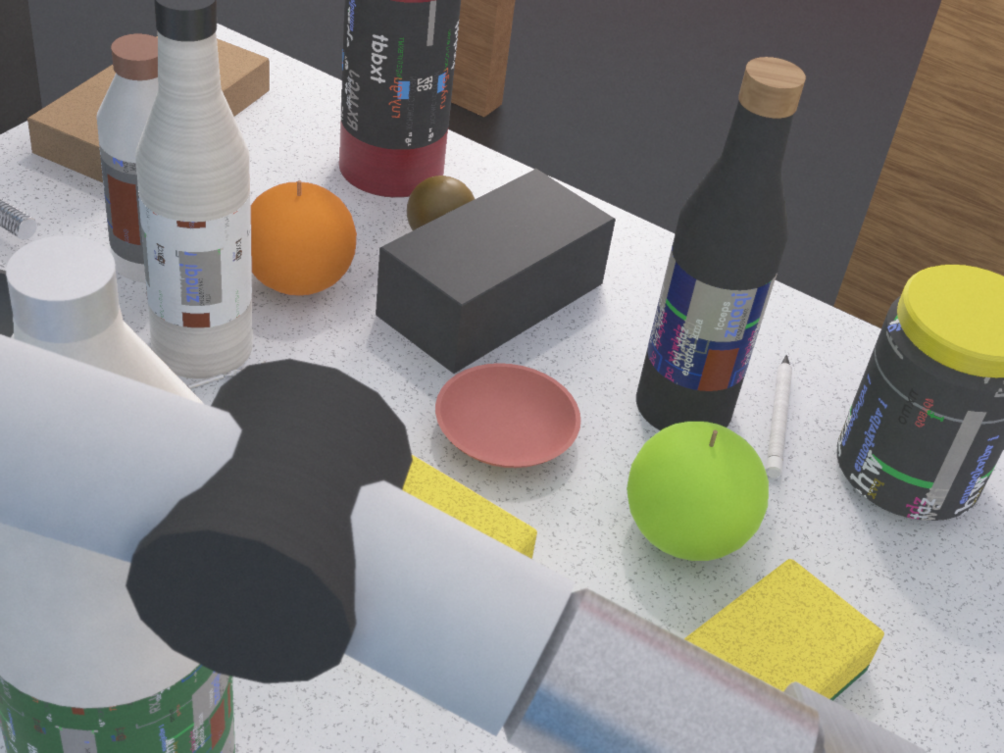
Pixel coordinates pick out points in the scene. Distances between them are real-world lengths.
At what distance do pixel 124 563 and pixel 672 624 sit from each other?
1.201 feet

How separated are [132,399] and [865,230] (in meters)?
1.95

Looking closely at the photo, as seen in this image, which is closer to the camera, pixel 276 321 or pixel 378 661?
pixel 378 661

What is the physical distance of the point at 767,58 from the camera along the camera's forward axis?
0.70 m

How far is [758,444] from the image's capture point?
2.712 feet

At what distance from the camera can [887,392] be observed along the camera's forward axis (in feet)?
2.47

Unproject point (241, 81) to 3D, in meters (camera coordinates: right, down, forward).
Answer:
(-0.191, -0.216, 1.012)

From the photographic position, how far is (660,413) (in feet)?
2.69

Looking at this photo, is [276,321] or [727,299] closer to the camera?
[727,299]

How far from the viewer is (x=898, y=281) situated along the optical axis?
2.15m

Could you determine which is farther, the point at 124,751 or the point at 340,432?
the point at 124,751

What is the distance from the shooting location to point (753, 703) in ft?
1.01

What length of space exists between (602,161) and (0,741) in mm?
2072

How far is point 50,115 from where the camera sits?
947 millimetres

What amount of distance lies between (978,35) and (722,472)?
138.1 centimetres

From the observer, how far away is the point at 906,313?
0.73m

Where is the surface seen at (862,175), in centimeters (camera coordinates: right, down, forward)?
(68.9, -38.5, 264.1)
